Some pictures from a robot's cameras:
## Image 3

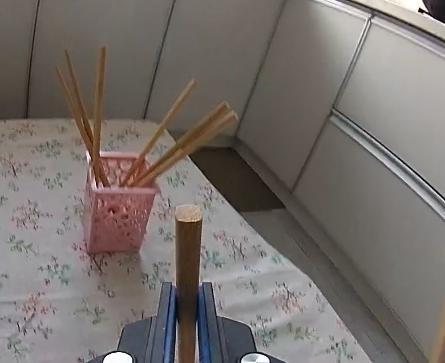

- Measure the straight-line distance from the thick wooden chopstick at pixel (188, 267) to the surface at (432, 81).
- 34.1 inches
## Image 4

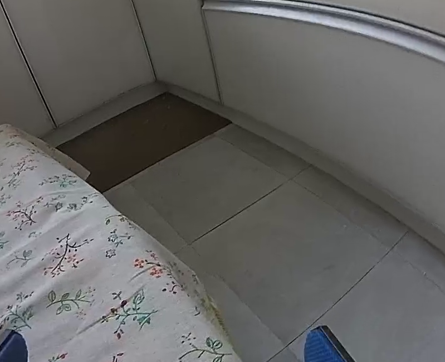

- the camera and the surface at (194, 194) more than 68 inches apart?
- nope
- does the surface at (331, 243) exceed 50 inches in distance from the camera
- nope
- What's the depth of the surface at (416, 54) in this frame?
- 17.0 inches
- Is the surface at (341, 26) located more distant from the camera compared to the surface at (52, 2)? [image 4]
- nope
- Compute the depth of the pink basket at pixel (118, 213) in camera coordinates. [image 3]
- 14.9 inches
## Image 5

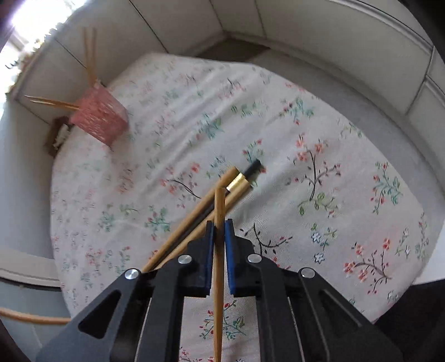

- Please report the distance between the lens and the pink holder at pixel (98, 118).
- 9.2 inches
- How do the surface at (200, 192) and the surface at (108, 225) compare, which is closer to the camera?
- the surface at (200, 192)
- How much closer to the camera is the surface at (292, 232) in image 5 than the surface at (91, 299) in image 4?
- 4.5 inches
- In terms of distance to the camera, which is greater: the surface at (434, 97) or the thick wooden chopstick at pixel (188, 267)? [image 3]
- the surface at (434, 97)
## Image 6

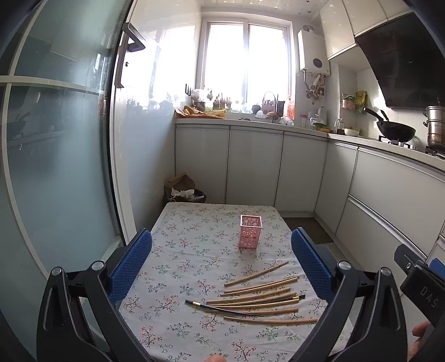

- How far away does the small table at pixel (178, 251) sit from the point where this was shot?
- 21.7 inches
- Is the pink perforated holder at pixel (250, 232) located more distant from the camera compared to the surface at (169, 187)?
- nope
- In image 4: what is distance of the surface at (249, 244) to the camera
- 26.8 inches
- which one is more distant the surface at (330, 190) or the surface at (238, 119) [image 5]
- the surface at (238, 119)
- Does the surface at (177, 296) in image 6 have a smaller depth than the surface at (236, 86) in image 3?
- yep
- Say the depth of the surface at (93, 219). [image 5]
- 9.1 inches
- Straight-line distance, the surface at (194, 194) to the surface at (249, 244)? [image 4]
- 8.1 inches
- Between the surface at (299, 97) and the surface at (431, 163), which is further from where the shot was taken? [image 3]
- the surface at (299, 97)
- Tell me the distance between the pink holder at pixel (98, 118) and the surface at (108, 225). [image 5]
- 7.3 inches
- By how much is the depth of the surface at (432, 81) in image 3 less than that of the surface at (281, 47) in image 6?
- 29.9 inches
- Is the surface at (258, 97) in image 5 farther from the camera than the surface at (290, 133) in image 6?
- nope
